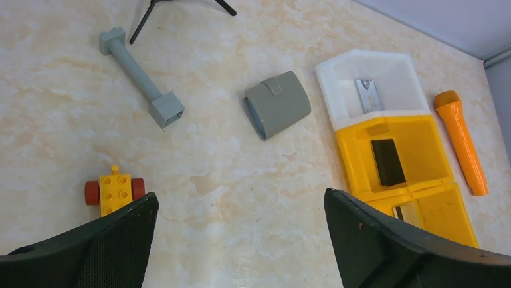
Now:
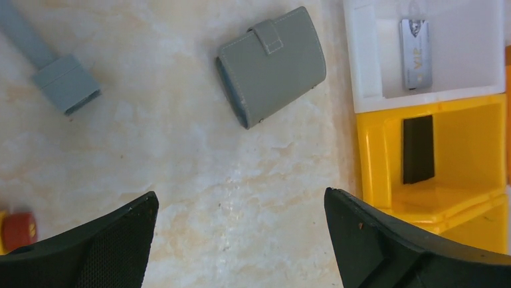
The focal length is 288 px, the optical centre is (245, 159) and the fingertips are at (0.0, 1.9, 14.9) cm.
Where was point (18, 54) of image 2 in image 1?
[140, 96]
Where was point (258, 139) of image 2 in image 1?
[273, 148]
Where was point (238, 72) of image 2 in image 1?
[257, 104]
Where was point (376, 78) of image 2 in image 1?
[343, 108]
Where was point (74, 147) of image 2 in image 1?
[164, 146]
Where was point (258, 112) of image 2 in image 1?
[271, 127]
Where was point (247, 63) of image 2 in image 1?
[262, 99]
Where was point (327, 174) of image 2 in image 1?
[323, 175]
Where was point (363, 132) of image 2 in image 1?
[341, 142]
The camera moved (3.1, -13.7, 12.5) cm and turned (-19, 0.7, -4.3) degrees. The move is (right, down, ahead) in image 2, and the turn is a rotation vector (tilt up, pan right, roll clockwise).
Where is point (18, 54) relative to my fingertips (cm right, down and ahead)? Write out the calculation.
Same point in image 1: (140, 96)
Lens distortion: small
With the camera's turn undone = (140, 96) rotated by (19, -0.7, 4.3) degrees = (130, -27)
Shift in x = 130 - 18 = 112 px
Pixels from centre = 130 - 245 = -115 px
Depth = (focal length * move right - pixels from centre * move ahead) / shift = (288 * 3.1 - (-115) * 12.5) / 112 = (892.8 - (-1437.5)) / 112 = 2330.3 / 112 = 20.8 cm
Right of the camera: about -16.7 cm
Down from the camera: about -7.7 cm
Offset = (right, down, depth) - fingertips = (-16.7, -7.7, 20.8) - (0.0, 1.9, 14.9) = (-16.7, -9.6, 5.9) cm
Would closing now pinch that exact spot? no
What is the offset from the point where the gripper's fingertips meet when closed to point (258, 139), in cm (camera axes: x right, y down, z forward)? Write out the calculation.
Same point in image 1: (273, 148)
Lens distortion: small
With the camera's turn undone = (273, 148) rotated by (19, -0.7, 4.3) degrees = (276, 50)
Shift in y = 50 - 139 = -89 px
Pixels from centre = 50 - 159 = -109 px
Depth = (focal length * move down - pixels from centre * move ahead) / shift = (288 * (-13.7) - (-109) * 12.5) / (-89) = (-3945.6 - (-1362.5)) / (-89) = -2583.1 / (-89) = 29.0 cm
Right of the camera = (x - centre x) * depth / focal length = (258 - 245) * 29.0 / 288 = 1.3 cm
Down from the camera = (y - centre y) * depth / focal length = (139 - 159) * 29.0 / 288 = -2.0 cm
Offset = (right, down, depth) - fingertips = (1.3, -2.0, 29.0) - (0.0, 1.9, 14.9) = (1.3, -3.9, 14.1) cm
Would closing now pinch that exact spot? no
